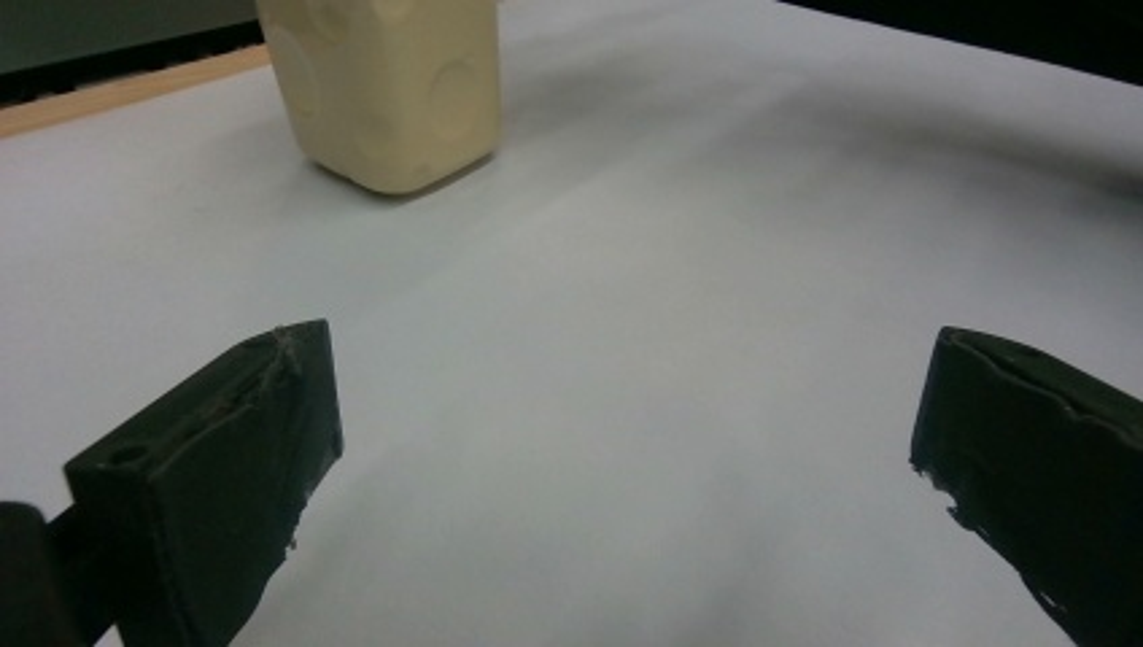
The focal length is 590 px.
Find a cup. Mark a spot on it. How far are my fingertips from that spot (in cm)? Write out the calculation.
Where the fingertips would meet: at (624, 357), depth ≈ 11.2 cm
Cup: at (384, 87), depth ≈ 23.3 cm
Ahead = object depth − fingertip depth = 23.3 − 11.2 = 12.1 cm
Right of the fingertips ≈ -8.5 cm
Down from the fingertips ≈ -10.1 cm
Distance = √(ahead² + right² + down²) = √(12.1² + (-8.5)² + (-10.1)²) = 17.9 cm
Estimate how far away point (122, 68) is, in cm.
145.4
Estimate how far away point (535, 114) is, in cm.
34.8
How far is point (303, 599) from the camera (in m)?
0.142
